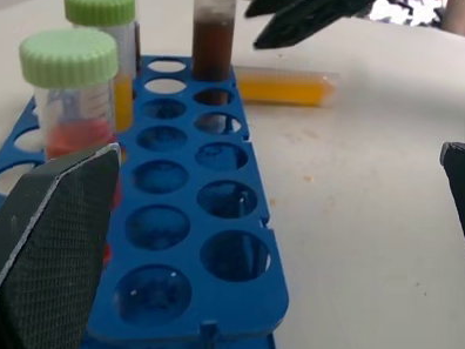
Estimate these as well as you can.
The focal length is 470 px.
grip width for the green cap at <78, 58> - 3.3 cm
